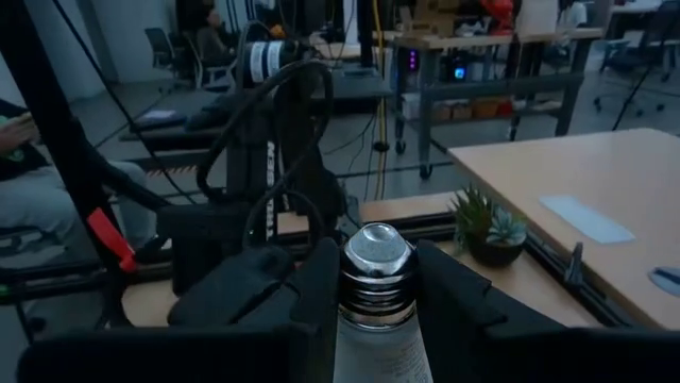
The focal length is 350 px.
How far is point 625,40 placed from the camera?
4.062m

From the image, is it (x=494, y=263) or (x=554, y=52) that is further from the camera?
(x=554, y=52)

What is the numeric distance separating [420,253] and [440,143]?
2.825 m

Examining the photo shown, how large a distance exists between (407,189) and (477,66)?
1083 millimetres

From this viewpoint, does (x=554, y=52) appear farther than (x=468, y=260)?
Yes

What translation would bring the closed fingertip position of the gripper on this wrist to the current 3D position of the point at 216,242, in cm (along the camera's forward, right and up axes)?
(13.8, -10.0, -1.6)

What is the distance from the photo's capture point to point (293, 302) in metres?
0.067

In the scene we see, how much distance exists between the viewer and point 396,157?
2820 mm

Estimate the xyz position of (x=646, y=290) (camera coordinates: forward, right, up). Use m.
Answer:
(0.515, 0.460, -0.147)

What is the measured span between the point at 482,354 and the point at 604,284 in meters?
0.625

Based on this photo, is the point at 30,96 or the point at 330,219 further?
the point at 330,219

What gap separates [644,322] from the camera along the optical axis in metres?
0.475

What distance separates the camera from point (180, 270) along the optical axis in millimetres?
250

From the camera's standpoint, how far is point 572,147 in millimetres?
996

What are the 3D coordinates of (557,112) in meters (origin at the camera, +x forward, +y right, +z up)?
(2.743, 1.729, 0.647)

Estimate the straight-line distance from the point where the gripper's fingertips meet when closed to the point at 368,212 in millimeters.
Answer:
639

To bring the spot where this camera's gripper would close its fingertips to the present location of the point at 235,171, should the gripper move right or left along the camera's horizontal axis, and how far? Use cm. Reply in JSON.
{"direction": "left", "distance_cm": 10.3}

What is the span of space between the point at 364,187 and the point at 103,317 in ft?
6.550

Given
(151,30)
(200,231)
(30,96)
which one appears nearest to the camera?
(200,231)

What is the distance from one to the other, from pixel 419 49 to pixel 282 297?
2.566 meters

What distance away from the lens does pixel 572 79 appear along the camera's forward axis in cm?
247.5

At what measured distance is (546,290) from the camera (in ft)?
1.732

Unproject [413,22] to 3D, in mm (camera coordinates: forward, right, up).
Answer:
(2355, 498, 1164)

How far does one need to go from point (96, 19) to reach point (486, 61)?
4970 millimetres

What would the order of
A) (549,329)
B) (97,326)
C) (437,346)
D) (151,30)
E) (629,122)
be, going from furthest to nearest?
(151,30) → (629,122) → (97,326) → (437,346) → (549,329)

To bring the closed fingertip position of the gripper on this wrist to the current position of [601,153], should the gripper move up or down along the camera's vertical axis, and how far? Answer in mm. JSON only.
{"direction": "up", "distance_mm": 128}

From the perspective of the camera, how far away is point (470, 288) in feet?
0.239
